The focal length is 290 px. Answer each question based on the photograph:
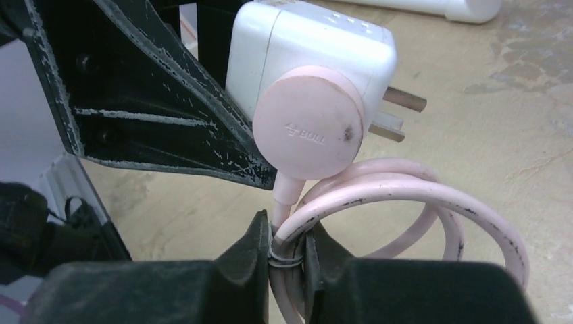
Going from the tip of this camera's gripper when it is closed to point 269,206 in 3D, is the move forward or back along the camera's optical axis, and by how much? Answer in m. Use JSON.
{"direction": "forward", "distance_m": 0.167}

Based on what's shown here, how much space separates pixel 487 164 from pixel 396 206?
0.08 m

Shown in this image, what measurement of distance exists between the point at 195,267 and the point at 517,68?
1.138 ft

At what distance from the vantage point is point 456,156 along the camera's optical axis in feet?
0.85

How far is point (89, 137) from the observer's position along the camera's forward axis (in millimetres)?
113

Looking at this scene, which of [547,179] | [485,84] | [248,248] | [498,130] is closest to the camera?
[248,248]

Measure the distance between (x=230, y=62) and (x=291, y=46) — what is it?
2.4cm

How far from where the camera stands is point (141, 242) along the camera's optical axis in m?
0.37

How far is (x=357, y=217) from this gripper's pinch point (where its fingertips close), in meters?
0.14

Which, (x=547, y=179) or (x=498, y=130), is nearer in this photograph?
(x=547, y=179)

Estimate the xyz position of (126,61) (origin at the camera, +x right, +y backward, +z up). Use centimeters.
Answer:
(-5.8, -10.2, 3.7)

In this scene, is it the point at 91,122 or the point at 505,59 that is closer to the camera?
the point at 91,122

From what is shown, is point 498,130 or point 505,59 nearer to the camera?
point 498,130

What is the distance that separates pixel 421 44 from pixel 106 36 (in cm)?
33.7

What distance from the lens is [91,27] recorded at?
0.316 ft

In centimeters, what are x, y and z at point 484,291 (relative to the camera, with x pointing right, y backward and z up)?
(2.1, -3.2, -1.4)

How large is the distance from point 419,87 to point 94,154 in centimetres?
30.0

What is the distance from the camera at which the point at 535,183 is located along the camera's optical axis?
22.3cm

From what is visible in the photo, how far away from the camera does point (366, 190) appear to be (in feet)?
0.31

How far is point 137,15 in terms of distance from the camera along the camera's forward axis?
90mm

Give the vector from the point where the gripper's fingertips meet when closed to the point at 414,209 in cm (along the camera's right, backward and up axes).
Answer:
(10.7, -10.2, -1.1)

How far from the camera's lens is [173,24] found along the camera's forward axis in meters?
0.15

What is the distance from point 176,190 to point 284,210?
1.020 ft

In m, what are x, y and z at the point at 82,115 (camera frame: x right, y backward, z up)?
(-0.077, -0.107, 0.019)

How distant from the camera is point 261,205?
31.9 cm

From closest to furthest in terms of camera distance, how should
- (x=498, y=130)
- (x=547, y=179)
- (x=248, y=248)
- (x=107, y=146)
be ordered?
(x=248, y=248) < (x=107, y=146) < (x=547, y=179) < (x=498, y=130)

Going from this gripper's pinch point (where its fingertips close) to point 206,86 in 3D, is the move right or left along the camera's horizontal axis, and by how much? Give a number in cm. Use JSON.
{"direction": "left", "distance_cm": 2.8}
